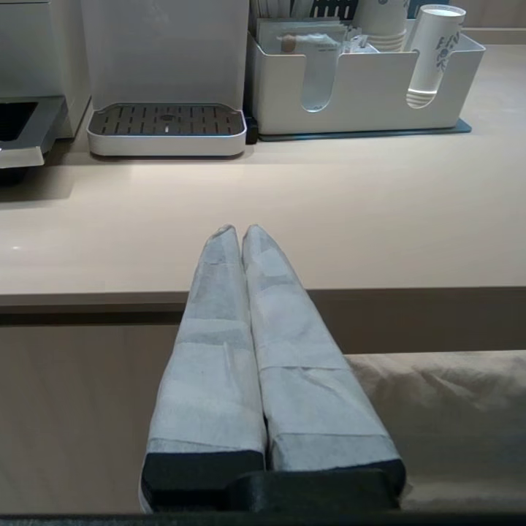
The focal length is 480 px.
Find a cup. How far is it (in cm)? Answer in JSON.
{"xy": [437, 28], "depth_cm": 55.5}
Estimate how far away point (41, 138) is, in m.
0.473
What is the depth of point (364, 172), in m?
0.549
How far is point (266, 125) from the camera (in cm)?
59.5
